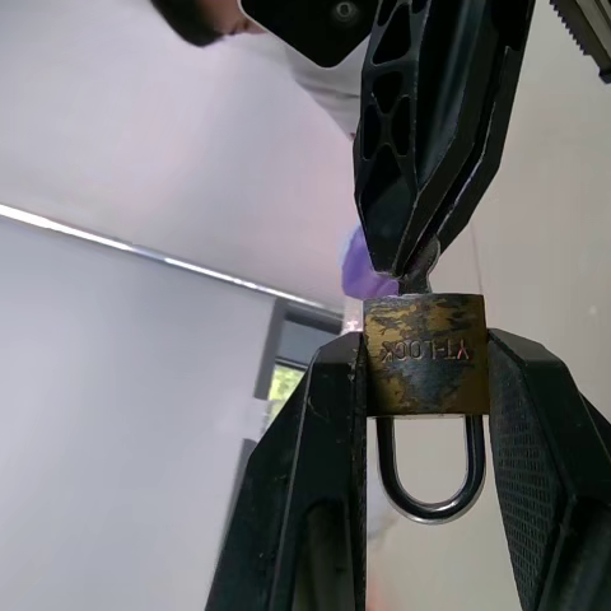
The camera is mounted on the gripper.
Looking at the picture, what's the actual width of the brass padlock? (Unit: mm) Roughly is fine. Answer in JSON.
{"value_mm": 22}

